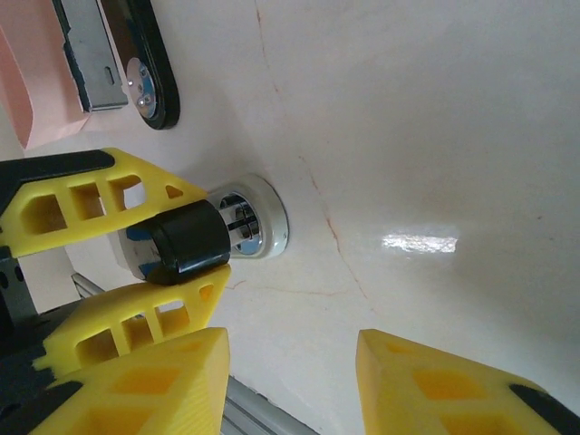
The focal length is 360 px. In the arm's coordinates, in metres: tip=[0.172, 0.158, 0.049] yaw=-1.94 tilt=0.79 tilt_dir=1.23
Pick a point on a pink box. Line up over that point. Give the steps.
Pink box: pixel (32, 82)
Spot straight below the gripper: (377, 279)
Gap right in the image ≈ -0.208 m
Gap up in the image ≈ 0.047 m
Image right, in the arm's axes = (cos(yaw), sin(yaw)) = (cos(-1.94), sin(-1.94)) = (-0.361, -0.933)
Image up, in the arm's axes = (-sin(yaw), cos(yaw)) = (0.933, -0.361)
Move = gap right × image right + gap up × image up = -0.208 × (-0.361, -0.933) + 0.047 × (0.933, -0.361) = (0.119, 0.177) m
Goal = tip + move = (0.172, 0.158) + (0.119, 0.177) = (0.291, 0.335) m
Distance to move = √(0.119² + 0.177²) = 0.213 m
Lined up to begin with (within 0.02 m)? 0.213 ≥ 0.02, so no
